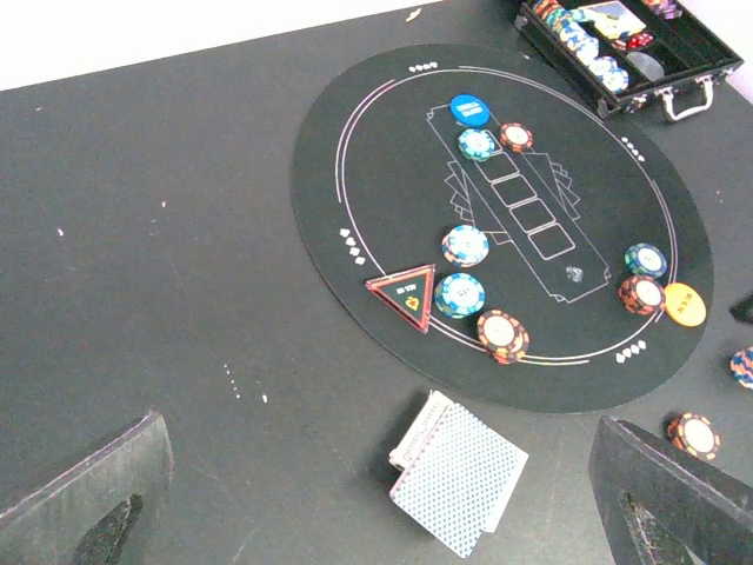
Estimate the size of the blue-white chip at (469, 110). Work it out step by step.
Actual size: about 4.9 cm
Endpoints: (451, 101), (488, 120)
Apparent size = sqrt((488 - 451)^2 + (120 - 101)^2) = 42 px
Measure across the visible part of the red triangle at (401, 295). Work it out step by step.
Actual size: about 5.3 cm
Endpoints: (373, 293), (431, 299)
Apparent size = sqrt((431 - 373)^2 + (299 - 293)^2) = 58 px
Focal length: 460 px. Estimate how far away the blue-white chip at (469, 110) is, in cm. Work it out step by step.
Distance = focal length * actual size / apparent size = 460 * 4.9 / 42 = 53.7 cm
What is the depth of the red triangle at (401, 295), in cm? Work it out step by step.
Distance = focal length * actual size / apparent size = 460 * 5.3 / 58 = 42.0 cm
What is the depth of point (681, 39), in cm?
69.7
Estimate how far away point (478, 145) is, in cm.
51.9
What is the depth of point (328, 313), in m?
0.404
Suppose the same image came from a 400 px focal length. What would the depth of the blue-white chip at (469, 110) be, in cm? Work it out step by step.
Distance = focal length * actual size / apparent size = 400 * 4.9 / 42 = 46.7 cm
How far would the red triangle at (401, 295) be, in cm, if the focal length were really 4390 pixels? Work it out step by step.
Distance = focal length * actual size / apparent size = 4390 * 5.3 / 58 = 401.2 cm
